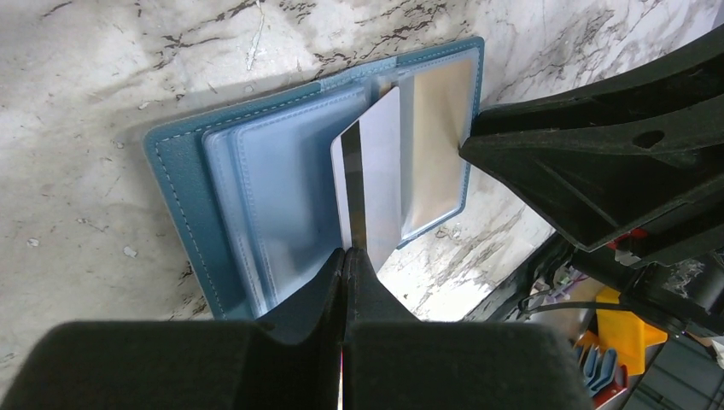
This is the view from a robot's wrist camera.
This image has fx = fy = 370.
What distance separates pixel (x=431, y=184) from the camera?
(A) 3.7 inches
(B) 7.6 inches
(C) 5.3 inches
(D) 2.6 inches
B
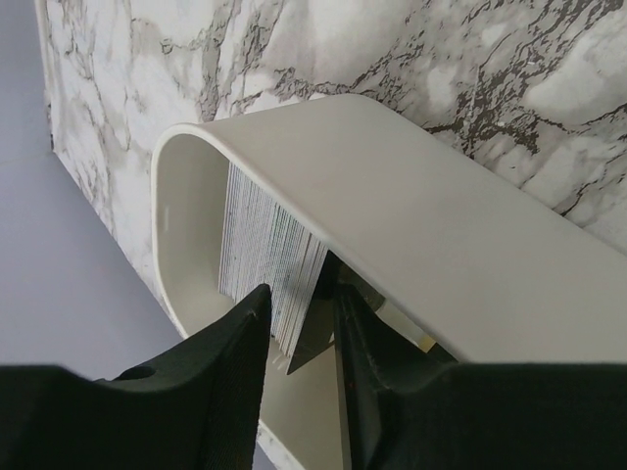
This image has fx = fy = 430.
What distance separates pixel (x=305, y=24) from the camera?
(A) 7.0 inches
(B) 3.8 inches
A
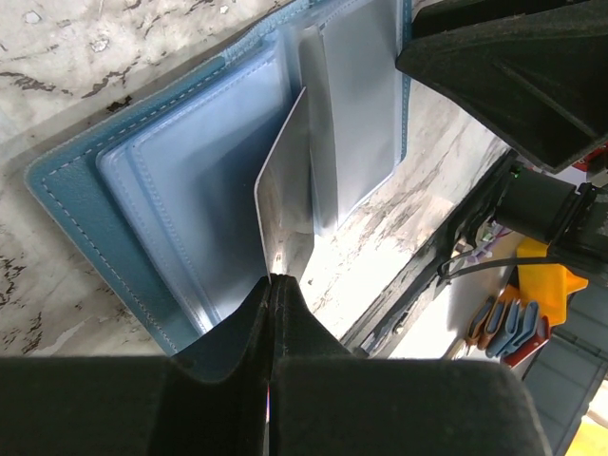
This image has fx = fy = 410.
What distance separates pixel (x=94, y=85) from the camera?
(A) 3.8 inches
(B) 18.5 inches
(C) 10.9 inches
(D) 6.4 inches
A
